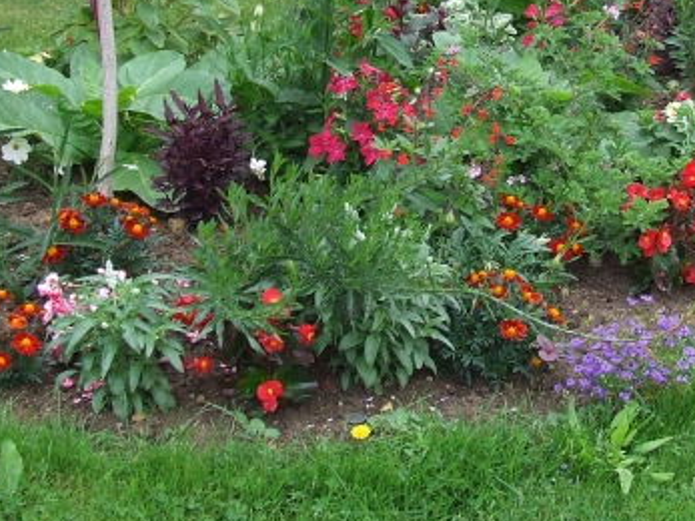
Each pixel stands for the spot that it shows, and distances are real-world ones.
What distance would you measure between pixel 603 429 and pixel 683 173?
3.16 feet

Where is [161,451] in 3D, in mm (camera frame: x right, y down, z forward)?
(-386, 397, 2847)

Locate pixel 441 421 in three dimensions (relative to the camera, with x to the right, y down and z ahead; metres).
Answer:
(0.21, 0.36, 2.98)

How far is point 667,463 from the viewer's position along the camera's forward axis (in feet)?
9.40

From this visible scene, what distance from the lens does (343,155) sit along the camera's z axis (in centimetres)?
367

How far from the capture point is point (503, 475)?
9.25 feet

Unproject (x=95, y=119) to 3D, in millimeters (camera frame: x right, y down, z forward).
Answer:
(-742, -418, 3999)

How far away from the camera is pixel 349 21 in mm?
4053

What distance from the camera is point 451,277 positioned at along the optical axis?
3.15 meters

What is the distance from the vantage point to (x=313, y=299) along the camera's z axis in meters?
3.09

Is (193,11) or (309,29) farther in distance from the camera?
(193,11)

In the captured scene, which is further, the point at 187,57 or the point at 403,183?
the point at 187,57

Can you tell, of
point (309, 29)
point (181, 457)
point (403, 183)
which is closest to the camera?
point (181, 457)

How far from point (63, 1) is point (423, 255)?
4030 millimetres

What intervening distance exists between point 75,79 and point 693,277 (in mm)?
2011

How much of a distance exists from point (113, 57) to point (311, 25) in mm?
649

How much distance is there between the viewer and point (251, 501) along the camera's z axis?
2742 millimetres

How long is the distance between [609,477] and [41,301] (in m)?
1.38

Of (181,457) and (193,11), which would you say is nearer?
(181,457)

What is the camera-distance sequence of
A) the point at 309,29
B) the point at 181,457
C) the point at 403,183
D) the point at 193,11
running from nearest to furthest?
the point at 181,457, the point at 403,183, the point at 309,29, the point at 193,11

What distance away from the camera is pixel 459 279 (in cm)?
323

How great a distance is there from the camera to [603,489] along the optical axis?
279 cm

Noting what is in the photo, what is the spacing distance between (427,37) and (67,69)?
1241mm
